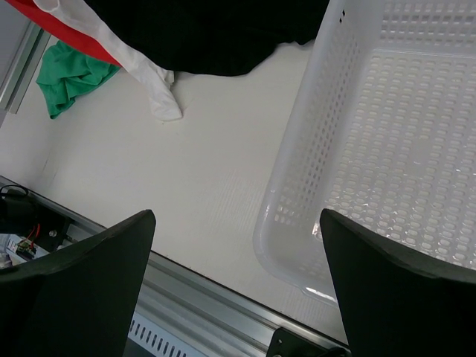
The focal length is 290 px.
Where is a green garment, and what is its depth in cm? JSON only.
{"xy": [70, 74], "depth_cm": 55.4}
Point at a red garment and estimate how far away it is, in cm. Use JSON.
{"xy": [86, 44], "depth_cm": 49.2}
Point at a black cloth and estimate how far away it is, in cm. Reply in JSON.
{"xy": [217, 37], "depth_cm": 46.8}
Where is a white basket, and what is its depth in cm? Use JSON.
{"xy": [377, 149], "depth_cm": 36.1}
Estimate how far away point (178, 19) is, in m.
0.45
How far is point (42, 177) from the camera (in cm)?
59.2
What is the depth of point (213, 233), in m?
0.42
